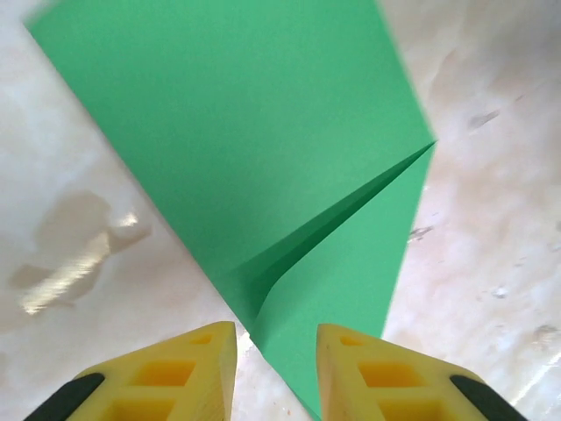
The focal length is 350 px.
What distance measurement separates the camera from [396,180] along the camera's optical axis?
0.137 metres

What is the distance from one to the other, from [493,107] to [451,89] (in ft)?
0.073

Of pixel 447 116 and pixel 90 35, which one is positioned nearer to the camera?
pixel 90 35

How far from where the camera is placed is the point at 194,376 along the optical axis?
2.53 inches

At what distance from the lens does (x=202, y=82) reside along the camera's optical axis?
0.114 meters

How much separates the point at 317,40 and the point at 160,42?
0.174 ft

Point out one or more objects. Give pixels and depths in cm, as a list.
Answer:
- sheet [263, 131]: 12.1 cm

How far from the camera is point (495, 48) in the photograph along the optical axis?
0.139m

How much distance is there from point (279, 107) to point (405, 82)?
0.051m

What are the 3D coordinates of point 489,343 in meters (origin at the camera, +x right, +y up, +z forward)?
(0.103, -0.062, 0.163)

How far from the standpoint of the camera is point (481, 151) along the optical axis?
0.145 meters

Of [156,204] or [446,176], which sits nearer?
[156,204]

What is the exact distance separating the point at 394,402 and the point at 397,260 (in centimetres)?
9.1

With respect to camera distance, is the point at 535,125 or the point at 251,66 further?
the point at 535,125

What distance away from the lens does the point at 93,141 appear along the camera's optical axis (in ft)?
0.357

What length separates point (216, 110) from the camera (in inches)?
4.58

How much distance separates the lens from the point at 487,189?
14.9cm

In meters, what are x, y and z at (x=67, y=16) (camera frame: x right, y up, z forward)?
(-0.062, 0.059, 0.101)
